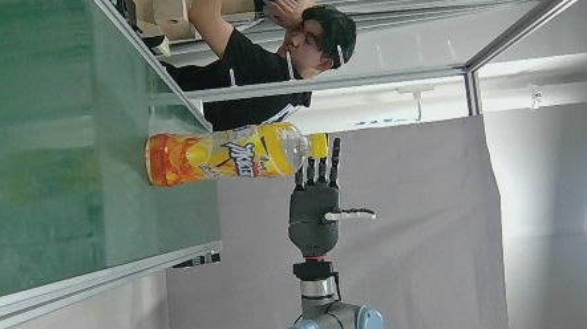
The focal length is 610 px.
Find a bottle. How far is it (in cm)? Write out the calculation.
Position in the image: (227, 155)
Edge pixels: (233, 130), (238, 175)
Size in the image = √((238 − 233)² + (175 − 130)²) = 45 px
Physical size ≈ 5.7 cm
Depth = focal length × physical size ÷ size in the image = 610 × 5.7 ÷ 45 = 77.3 cm
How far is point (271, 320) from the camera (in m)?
1.674
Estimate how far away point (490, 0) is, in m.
2.954
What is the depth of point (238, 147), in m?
0.756
